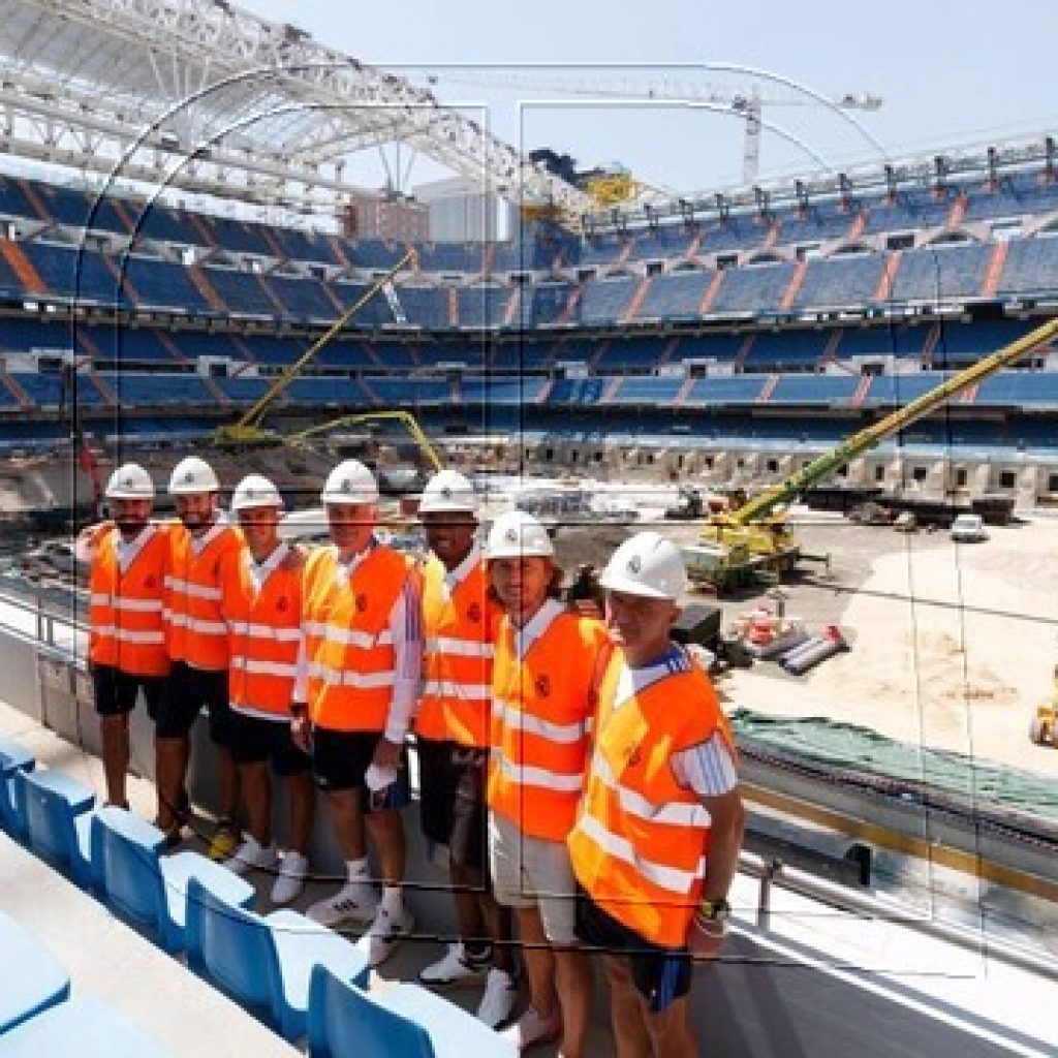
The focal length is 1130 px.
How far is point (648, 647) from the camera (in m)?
3.004
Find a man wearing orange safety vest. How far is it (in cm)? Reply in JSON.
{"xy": [461, 741], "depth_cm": 369.9}
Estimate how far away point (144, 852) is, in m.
3.799
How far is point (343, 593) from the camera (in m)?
3.882
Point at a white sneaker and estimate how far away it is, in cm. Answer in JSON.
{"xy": [346, 906], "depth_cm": 431.2}
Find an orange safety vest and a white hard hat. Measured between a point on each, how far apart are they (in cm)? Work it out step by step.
Orange safety vest: at (647, 806), depth ≈ 296.1 cm
White hard hat: at (647, 568), depth ≈ 292.5 cm
Difference in the image plane ≈ 62.3 cm
Depth difference = 296.1 - 292.5 = 3.6 cm
Distance = √(difference in the image plane² + depth difference²) = √(62.3² + 3.6²) = 62.4 cm
